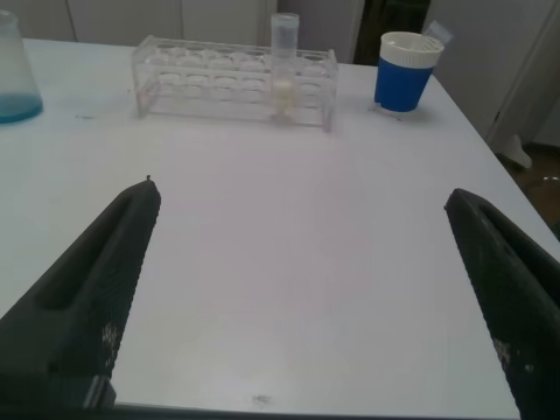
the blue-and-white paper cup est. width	65 mm
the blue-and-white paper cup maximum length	101 mm
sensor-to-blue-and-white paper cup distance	448 mm
